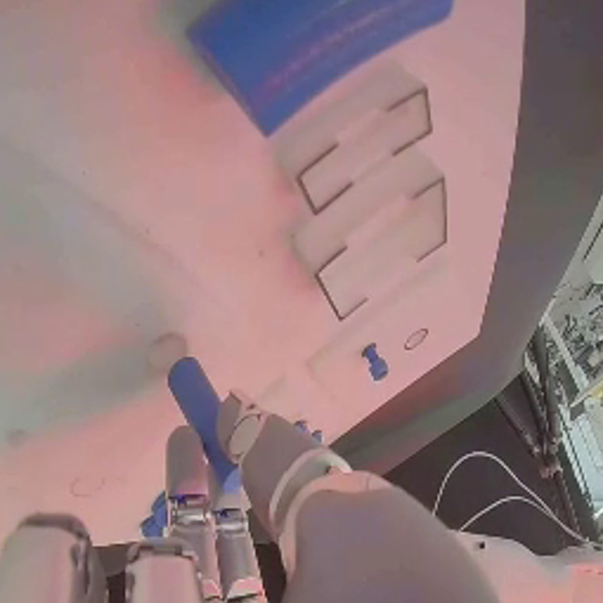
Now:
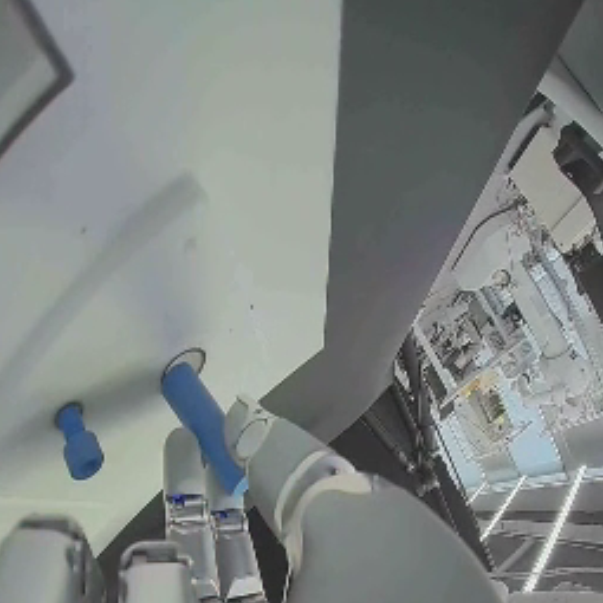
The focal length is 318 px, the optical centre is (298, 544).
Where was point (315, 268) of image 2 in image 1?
[478, 290]
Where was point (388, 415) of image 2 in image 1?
[518, 401]
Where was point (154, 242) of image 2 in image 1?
[420, 280]
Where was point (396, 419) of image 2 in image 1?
[524, 406]
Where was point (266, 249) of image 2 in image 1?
[458, 283]
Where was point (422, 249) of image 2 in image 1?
[542, 272]
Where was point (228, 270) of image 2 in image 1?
[441, 292]
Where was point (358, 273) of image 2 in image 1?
[501, 291]
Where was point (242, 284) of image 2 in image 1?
[444, 299]
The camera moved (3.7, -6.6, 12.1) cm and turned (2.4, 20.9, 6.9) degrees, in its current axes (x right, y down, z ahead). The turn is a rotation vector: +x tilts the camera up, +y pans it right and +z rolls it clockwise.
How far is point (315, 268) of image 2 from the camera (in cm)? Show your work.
In image 1: (478, 290)
Lens distortion: too large to triangulate
Depth ≈ 13.5 cm
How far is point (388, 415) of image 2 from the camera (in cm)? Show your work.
In image 1: (518, 401)
Lens distortion: too large to triangulate
Depth ≈ 68.3 cm
